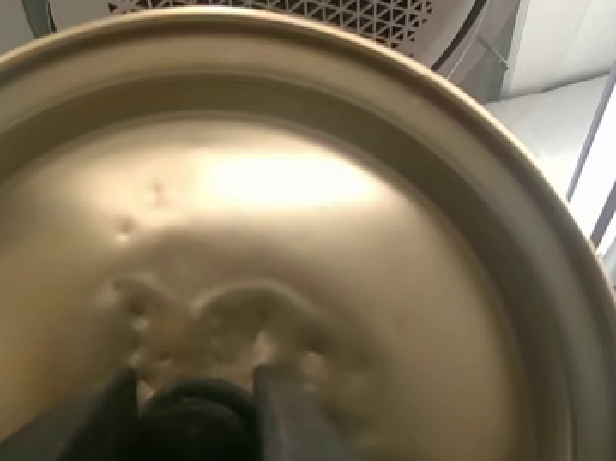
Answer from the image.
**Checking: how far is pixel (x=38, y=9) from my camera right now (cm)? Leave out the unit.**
112.4

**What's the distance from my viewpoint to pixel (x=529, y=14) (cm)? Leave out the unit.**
159.1

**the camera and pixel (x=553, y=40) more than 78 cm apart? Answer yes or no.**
Yes.

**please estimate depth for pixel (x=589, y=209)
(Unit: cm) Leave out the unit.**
228.7

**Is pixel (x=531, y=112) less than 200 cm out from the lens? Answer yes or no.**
No.

